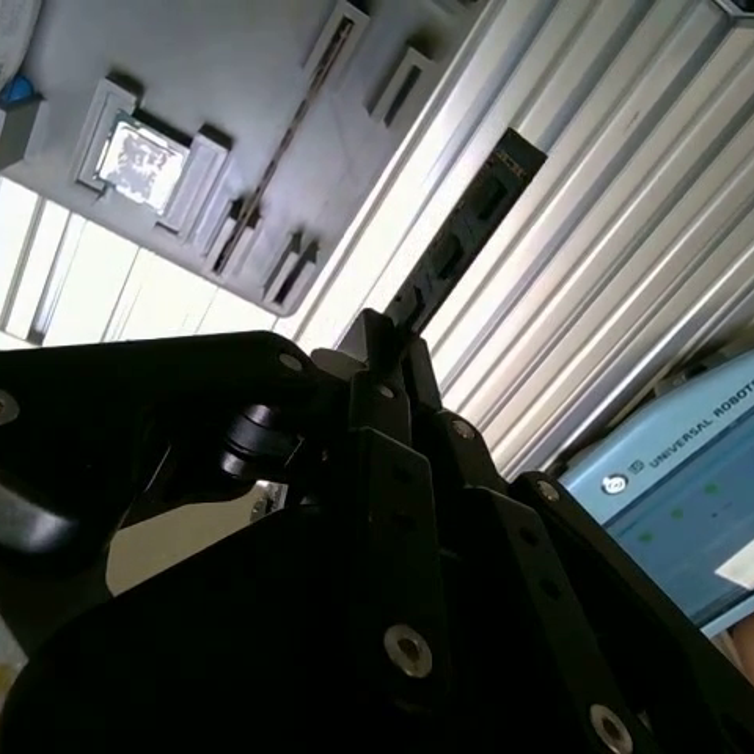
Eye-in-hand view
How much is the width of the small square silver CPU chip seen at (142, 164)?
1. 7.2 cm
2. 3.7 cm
2
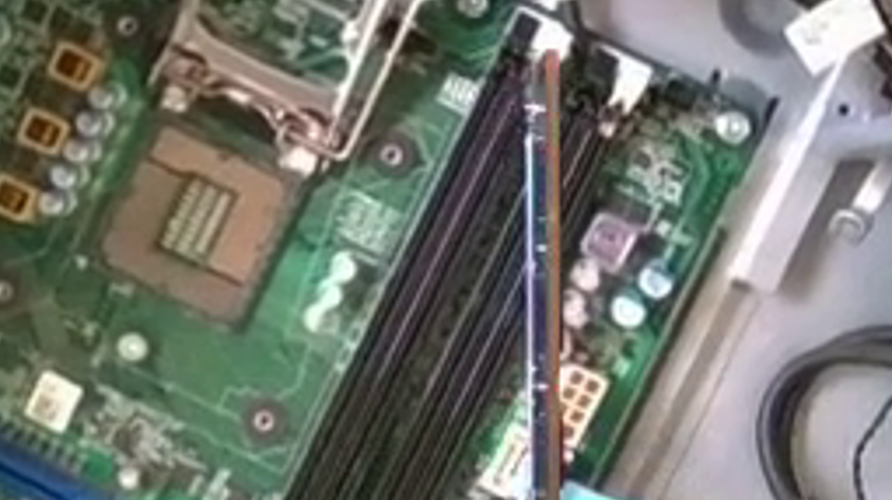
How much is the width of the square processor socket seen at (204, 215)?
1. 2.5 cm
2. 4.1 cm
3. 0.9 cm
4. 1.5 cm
2
